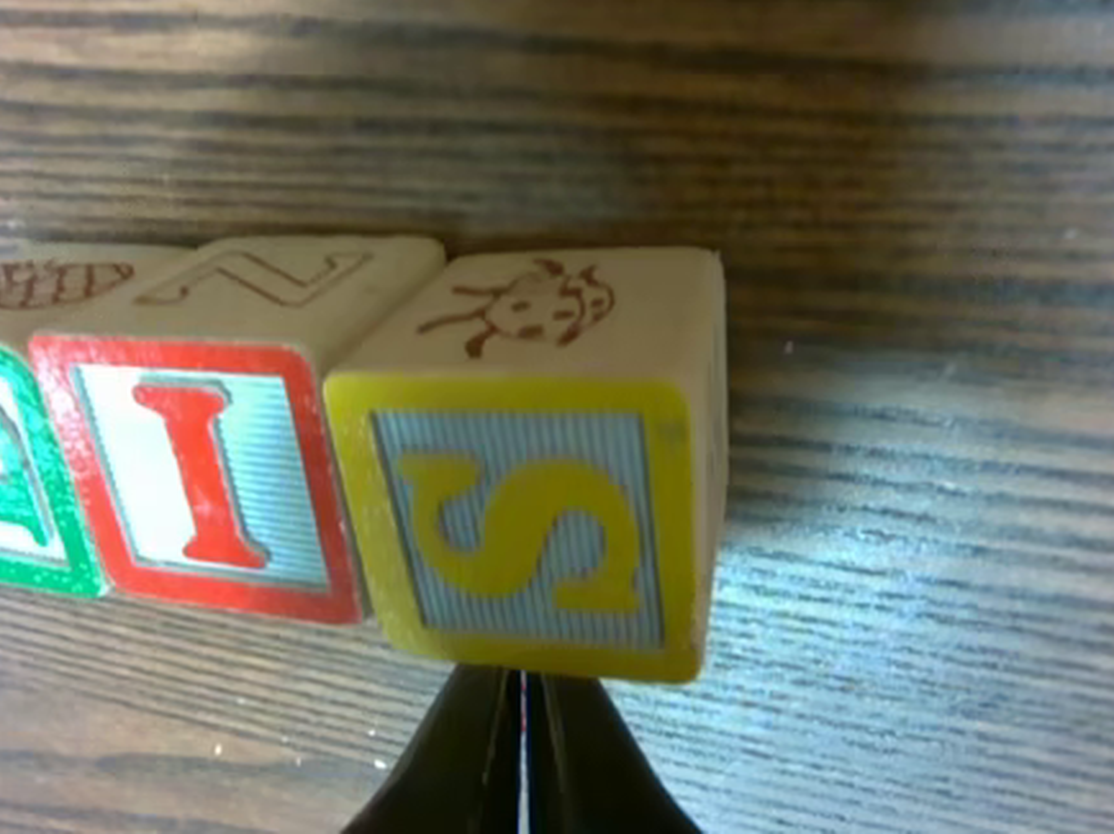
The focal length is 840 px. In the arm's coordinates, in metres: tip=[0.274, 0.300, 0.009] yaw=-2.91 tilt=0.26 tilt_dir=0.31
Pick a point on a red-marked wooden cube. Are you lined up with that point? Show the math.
Red-marked wooden cube: pixel (180, 373)
Spot straight below the gripper: (549, 583)
Offset right in the picture ≈ -0.026 m
Offset up in the picture ≈ 0.041 m
Picture right, in the arm's axes = (cos(yaw), sin(yaw)) = (cos(-2.91), sin(-2.91)) = (-0.973, -0.230)
Picture up, in the arm's axes = (-sin(yaw), cos(yaw)) = (0.230, -0.973)
Move = offset right × picture right + offset up × picture up = -0.026 × (-0.973, -0.230) + 0.041 × (0.230, -0.973) = (0.035, -0.034) m
Goal = tip + move = (0.274, 0.300) + (0.035, -0.034) = (0.309, 0.266) m
Distance to move = √(0.035² + (-0.034)²) = 0.049 m
Lined up (within 0.02 m)? 0.049 ≥ 0.02, so no
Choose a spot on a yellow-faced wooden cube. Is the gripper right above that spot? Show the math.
Yellow-faced wooden cube: pixel (530, 396)
Spot straight below the gripper: (549, 583)
Offset right in the picture ≈ 0.004 m
Offset up in the picture ≈ 0.043 m
Picture right, in the arm's axes = (cos(yaw), sin(yaw)) = (cos(-2.91), sin(-2.91)) = (-0.973, -0.230)
Picture up, in the arm's axes = (-sin(yaw), cos(yaw)) = (0.230, -0.973)
Move = offset right × picture right + offset up × picture up = 0.004 × (-0.973, -0.230) + 0.043 × (0.230, -0.973) = (0.006, -0.043) m
Goal = tip + move = (0.274, 0.300) + (0.006, -0.043) = (0.280, 0.257) m
Distance to move = √(0.006² + (-0.043)²) = 0.043 m
Lined up (within 0.02 m)? 0.043 ≥ 0.02, so no
